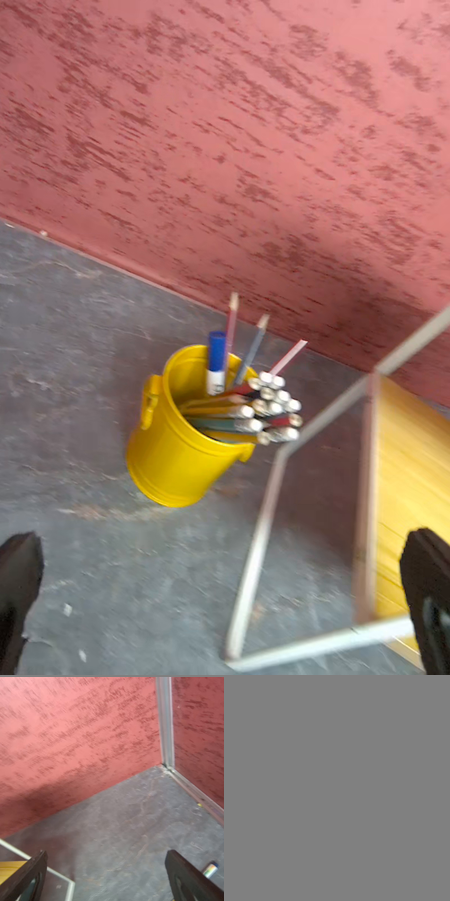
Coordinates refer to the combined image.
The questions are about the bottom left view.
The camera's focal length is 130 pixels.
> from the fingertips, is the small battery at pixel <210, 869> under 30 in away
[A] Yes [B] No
[A]
